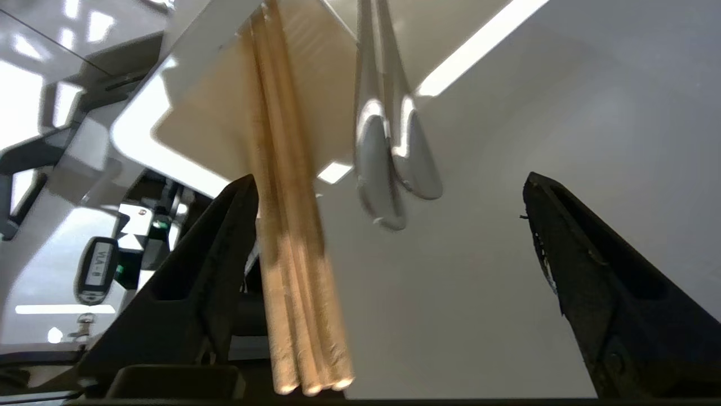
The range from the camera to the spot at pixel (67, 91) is 55.3 cm.
